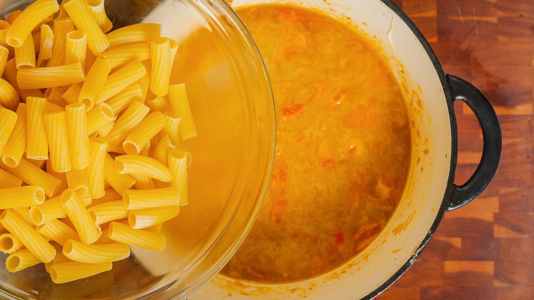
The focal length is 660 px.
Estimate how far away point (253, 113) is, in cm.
49.3
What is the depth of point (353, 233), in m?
0.56
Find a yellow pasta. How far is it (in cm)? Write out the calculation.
Pixel: (50, 76)
Endpoints: (16, 80), (83, 72)
Size in pixels = √((83 − 16)² + (80 − 72)²) = 67 px
Physical size ≈ 4.3 cm
Depth = focal length × physical size / size in pixels = 660 × 4.3 / 67 = 42.4 cm
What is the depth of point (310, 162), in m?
0.55
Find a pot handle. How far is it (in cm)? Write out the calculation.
Pixel: (488, 142)
Endpoints: (473, 86), (475, 197)
Size in pixels = √((475 − 473)² + (197 − 86)²) = 111 px
Physical size ≈ 8.8 cm
Depth = focal length × physical size / size in pixels = 660 × 8.8 / 111 = 52.3 cm
